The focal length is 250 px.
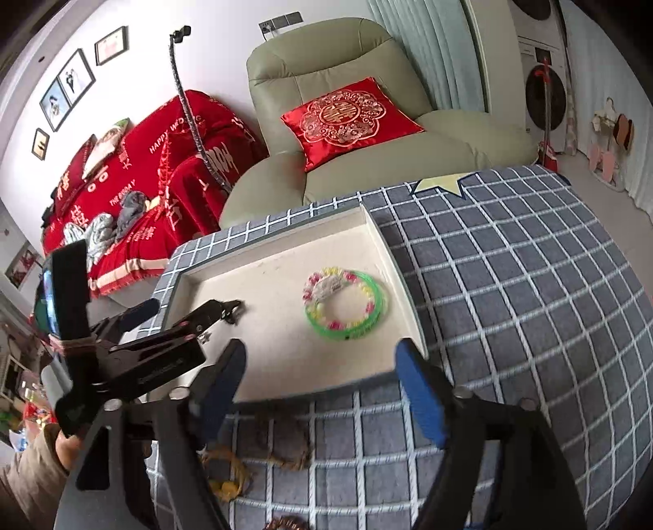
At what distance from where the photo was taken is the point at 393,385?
0.186 m

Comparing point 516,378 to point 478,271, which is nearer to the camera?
point 516,378

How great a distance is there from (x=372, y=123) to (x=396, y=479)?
33.94 inches

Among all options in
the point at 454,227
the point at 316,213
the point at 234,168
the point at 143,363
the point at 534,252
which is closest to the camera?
the point at 143,363

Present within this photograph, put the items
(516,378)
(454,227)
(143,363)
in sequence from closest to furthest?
(143,363), (516,378), (454,227)

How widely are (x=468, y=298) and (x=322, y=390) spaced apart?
157mm

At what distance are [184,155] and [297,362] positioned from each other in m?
1.003

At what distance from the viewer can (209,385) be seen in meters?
0.080

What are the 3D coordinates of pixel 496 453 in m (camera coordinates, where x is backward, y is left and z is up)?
(-0.116, -0.131, -0.130)

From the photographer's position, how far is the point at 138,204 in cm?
116.9

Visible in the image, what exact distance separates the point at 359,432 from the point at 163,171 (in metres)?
1.116

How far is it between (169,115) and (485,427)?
5.467ft

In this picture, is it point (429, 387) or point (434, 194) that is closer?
point (429, 387)

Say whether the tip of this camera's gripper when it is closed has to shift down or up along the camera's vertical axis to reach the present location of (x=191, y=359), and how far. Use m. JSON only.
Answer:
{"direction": "down", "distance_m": 0.019}

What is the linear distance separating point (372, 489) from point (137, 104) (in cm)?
211.4

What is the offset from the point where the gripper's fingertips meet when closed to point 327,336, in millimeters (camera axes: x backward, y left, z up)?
(-97, -6, -16)

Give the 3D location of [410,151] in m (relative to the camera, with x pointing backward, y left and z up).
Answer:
(-0.585, -0.244, 0.342)

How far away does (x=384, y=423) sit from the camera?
16.7 centimetres

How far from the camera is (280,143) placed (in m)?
0.971

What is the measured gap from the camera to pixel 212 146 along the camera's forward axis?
0.934 meters

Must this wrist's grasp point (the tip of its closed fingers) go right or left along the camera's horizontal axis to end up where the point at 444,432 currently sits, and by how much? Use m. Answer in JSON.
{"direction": "right", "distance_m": 0.034}

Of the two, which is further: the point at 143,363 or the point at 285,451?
the point at 285,451

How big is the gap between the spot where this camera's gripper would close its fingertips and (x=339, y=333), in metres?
0.092

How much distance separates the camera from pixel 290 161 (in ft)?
2.669

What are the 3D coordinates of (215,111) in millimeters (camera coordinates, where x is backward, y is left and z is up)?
(-1107, 594, 948)

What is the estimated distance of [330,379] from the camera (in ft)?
0.672

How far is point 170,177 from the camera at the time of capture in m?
0.735
